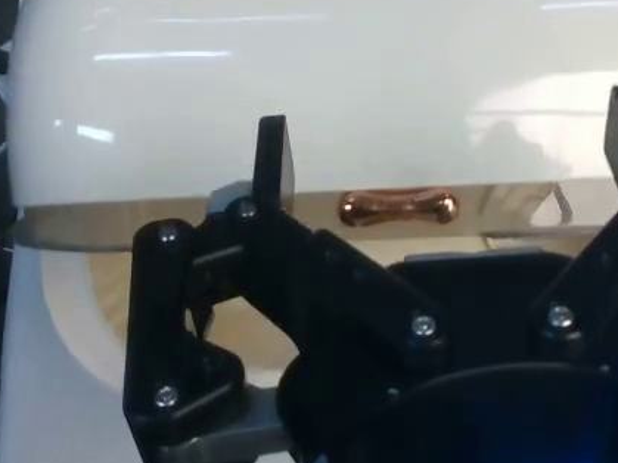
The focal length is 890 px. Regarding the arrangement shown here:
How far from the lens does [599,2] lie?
33.9 centimetres

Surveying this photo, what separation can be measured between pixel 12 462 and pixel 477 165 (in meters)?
0.46

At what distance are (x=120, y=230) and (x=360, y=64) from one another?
0.11 m

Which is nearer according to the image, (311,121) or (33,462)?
(311,121)

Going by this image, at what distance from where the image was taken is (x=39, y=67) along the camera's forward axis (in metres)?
0.35

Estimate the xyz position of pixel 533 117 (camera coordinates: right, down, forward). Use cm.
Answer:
(8.2, -4.2, 32.9)

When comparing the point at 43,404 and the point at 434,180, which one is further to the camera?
the point at 43,404

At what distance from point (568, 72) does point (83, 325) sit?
0.27 m

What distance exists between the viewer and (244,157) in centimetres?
32.5

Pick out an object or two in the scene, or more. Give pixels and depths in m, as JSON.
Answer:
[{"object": "copper handle", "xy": [396, 207], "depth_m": 0.318}]

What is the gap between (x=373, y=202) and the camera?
12.55 inches

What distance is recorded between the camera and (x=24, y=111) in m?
0.35

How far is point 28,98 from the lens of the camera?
34.7cm

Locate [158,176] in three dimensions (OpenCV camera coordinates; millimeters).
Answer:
(-55, -20, 327)

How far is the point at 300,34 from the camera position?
0.33 meters

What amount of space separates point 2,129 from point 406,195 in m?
1.23

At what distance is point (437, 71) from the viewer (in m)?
0.33
